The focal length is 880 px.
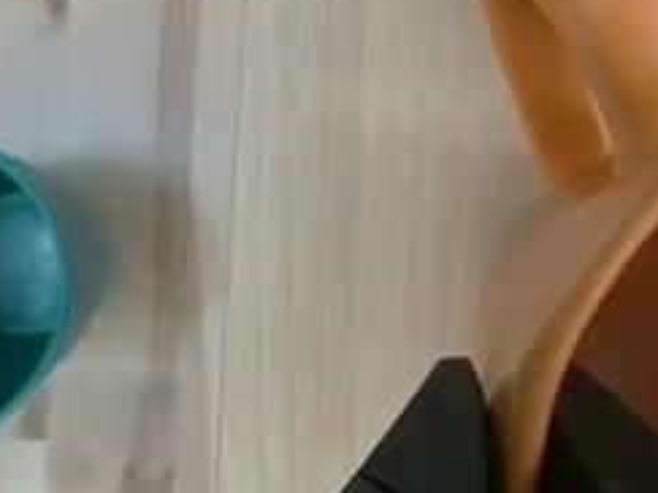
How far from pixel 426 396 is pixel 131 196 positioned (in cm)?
24.2

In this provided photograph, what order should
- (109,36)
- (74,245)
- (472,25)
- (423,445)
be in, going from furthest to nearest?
(109,36) → (74,245) → (472,25) → (423,445)

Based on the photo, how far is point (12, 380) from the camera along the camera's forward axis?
25.7cm

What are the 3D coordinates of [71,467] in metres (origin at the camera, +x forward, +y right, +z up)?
(0.322, -0.088, -0.077)

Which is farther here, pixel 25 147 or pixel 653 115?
pixel 25 147

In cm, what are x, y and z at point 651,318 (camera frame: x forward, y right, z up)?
(14.2, 5.4, -1.2)

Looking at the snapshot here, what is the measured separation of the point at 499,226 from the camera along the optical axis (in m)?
0.17

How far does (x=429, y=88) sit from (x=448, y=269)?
3.6cm

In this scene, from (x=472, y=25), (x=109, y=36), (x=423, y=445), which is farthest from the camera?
(x=109, y=36)

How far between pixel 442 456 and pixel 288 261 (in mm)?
101

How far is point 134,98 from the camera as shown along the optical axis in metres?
0.32

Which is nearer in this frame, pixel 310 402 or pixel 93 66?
pixel 310 402

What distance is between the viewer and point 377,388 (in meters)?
0.18

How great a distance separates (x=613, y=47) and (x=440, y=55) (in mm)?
82

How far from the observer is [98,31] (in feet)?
1.04

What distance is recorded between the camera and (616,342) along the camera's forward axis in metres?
0.14

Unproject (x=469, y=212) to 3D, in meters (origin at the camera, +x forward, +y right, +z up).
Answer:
(0.175, 0.028, 0.007)

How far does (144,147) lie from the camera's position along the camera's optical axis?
31.8cm

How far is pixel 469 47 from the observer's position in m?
0.17

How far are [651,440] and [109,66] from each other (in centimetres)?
27.1

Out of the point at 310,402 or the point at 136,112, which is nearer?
the point at 310,402

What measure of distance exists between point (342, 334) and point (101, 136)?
172 millimetres

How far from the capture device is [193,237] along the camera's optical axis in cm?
31.9
